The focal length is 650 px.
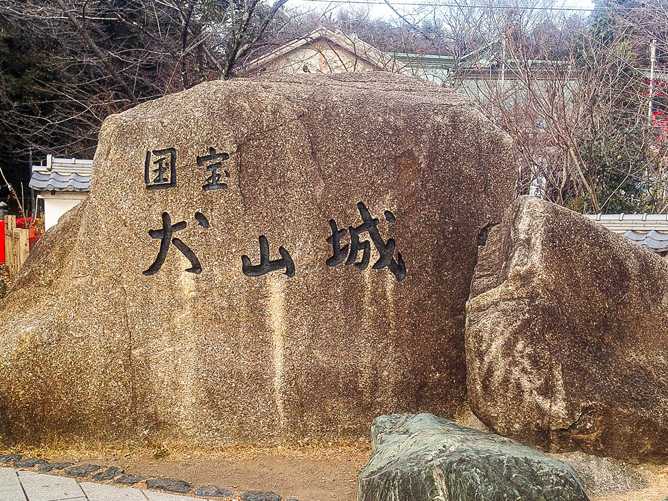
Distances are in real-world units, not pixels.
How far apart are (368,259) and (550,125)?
29.9 ft

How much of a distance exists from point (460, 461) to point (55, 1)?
13564 millimetres

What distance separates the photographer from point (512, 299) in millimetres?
4505

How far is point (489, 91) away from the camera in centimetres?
1420

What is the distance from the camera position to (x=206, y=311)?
506cm

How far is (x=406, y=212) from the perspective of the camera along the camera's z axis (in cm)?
527

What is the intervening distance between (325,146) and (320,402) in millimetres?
2037

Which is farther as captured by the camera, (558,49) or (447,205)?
(558,49)

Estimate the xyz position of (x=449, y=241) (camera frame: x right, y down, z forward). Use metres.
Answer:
(0.95, -0.07, 5.34)

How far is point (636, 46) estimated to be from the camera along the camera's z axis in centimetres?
1632

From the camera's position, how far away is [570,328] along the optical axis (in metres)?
4.47

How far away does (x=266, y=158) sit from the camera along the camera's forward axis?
5.19 meters

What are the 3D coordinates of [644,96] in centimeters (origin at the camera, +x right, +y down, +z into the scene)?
(714, -355, 1498)

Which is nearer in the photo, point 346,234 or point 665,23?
point 346,234

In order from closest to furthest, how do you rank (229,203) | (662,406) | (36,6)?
(662,406) → (229,203) → (36,6)

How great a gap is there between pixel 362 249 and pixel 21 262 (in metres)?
9.39

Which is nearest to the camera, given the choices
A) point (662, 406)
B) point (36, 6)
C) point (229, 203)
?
point (662, 406)

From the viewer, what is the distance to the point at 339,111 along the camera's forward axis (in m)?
5.34

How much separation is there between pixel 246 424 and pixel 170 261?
1397mm

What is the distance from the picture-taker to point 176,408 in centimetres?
502

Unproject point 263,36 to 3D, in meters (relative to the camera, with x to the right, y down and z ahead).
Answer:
(-1.64, -5.02, 15.22)

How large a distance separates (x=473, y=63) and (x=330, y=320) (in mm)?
11257
